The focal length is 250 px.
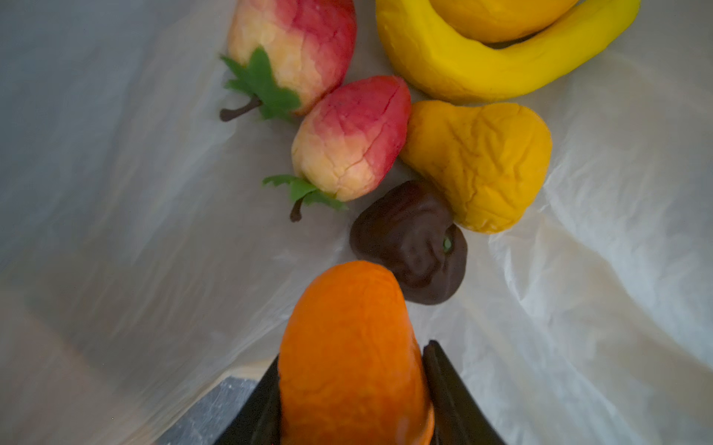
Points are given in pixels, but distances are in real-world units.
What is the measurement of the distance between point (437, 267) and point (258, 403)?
0.285ft

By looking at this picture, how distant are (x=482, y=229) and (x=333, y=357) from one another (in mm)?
101

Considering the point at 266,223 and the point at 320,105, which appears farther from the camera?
the point at 266,223

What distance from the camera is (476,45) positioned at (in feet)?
0.427

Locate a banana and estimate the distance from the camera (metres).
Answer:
[483, 66], 0.132 metres

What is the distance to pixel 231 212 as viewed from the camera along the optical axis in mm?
144

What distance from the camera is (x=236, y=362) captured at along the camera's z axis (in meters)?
0.155

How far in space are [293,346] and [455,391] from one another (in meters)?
0.047

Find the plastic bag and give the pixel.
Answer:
(579, 307)

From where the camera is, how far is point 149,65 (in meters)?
0.128

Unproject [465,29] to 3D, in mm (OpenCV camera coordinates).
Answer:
(58, -97, 139)

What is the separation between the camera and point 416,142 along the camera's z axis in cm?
13.4

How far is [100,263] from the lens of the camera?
134mm

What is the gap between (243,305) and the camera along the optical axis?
152mm

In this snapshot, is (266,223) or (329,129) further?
(266,223)

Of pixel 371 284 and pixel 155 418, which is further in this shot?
pixel 155 418

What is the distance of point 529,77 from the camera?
142 millimetres

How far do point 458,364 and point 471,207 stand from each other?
0.130m

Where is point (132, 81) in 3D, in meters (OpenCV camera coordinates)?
(-0.117, -0.064, 0.128)
